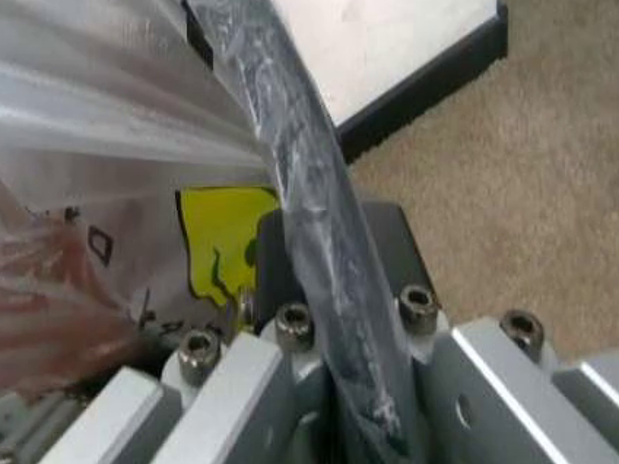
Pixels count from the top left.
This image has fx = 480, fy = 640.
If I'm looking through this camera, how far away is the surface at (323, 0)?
46.3 cm
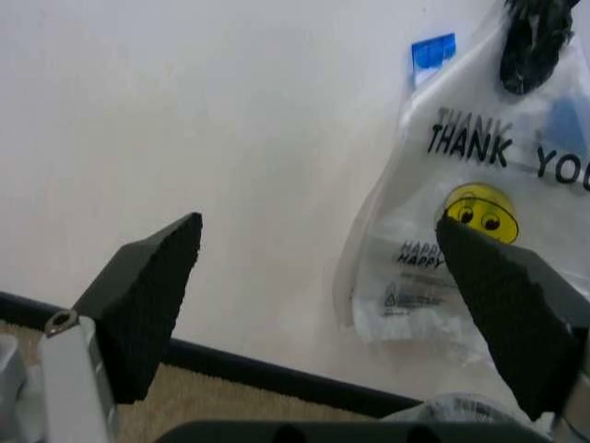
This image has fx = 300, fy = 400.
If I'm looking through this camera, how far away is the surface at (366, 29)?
39.0 cm
